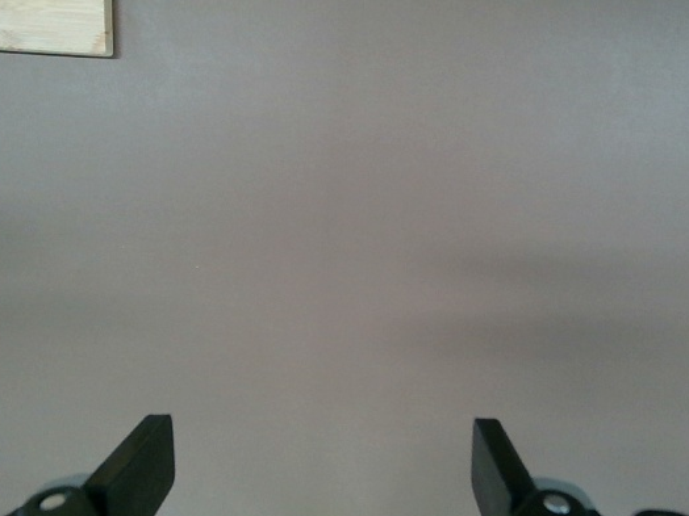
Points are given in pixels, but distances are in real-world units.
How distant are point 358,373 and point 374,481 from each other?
14.9cm

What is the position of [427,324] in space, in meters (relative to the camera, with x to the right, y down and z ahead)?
(0.098, 0.078, 0.594)

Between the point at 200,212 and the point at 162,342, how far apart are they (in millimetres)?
164

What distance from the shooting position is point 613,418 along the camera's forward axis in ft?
2.024

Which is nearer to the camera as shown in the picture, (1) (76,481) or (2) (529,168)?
(2) (529,168)

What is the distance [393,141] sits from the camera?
54.4 centimetres

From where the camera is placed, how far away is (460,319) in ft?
1.939

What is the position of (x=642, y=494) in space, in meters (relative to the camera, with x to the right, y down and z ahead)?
(0.382, 0.304, 0.642)

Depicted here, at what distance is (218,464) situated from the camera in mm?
645

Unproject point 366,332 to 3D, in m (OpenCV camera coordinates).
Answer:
(0.026, 0.087, 0.598)

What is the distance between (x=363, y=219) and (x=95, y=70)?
32.5 centimetres

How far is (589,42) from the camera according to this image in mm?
514

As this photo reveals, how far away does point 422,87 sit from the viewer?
53.0 centimetres

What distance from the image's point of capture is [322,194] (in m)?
0.561

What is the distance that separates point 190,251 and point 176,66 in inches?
7.86

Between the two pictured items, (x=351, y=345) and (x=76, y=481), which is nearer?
(x=351, y=345)

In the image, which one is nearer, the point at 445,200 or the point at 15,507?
the point at 445,200

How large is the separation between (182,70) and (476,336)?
1.446 feet

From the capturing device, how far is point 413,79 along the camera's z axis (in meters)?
0.528

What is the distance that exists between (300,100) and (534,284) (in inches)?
13.13

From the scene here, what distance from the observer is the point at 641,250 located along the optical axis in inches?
22.27
